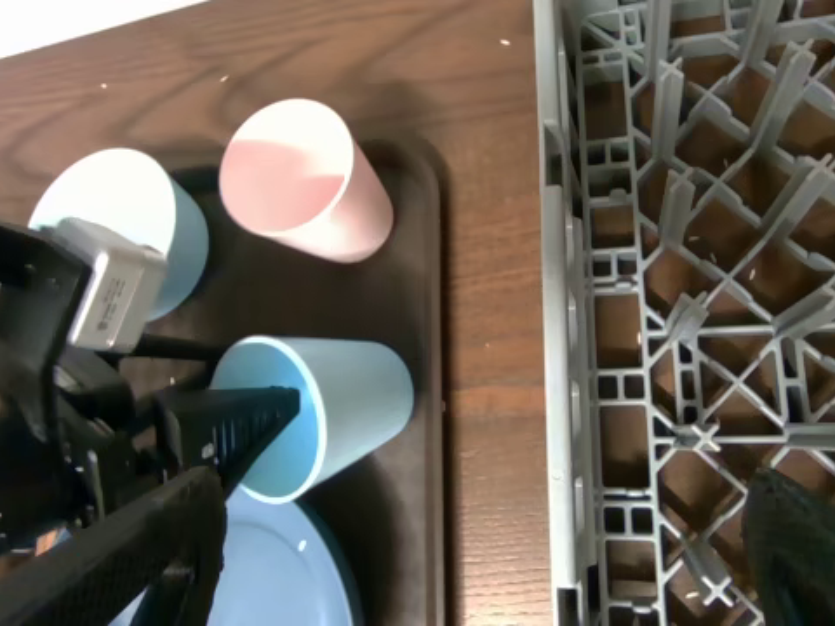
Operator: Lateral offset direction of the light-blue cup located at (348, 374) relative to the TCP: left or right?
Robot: left
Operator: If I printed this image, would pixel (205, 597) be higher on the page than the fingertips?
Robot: no
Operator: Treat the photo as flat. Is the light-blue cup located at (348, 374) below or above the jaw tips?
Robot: above
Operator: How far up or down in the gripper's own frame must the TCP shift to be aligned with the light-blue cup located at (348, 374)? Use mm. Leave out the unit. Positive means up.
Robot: -70
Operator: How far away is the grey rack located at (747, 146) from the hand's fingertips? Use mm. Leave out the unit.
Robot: 285
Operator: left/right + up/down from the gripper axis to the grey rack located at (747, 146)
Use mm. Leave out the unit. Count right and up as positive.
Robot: 139, 24
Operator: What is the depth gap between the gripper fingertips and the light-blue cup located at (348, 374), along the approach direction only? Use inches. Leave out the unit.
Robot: 6.4
